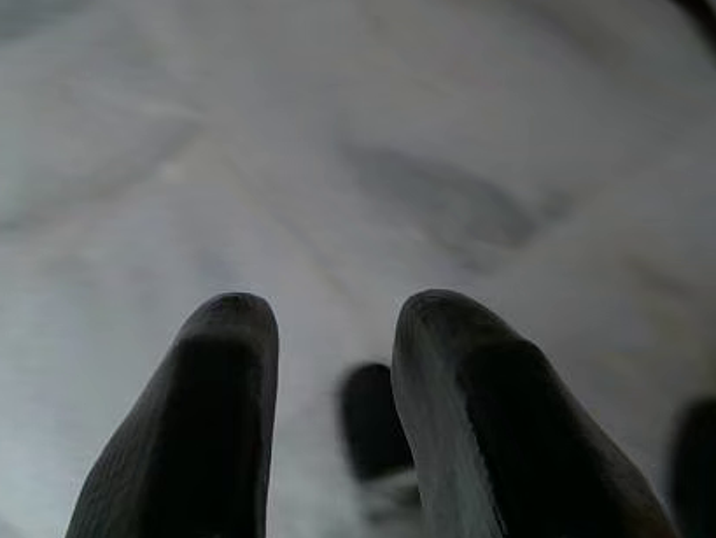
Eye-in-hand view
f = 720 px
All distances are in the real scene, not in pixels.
pixel (210, 130) / pixel (347, 295) distance: 0.213 m
pixel (21, 523) observed depth: 0.606 m
pixel (291, 14) distance from viewpoint: 0.739 m
pixel (205, 141) depth estimate: 0.684 m
distance from camera to pixel (347, 295): 0.644 m
pixel (20, 272) camera depth: 0.647 m
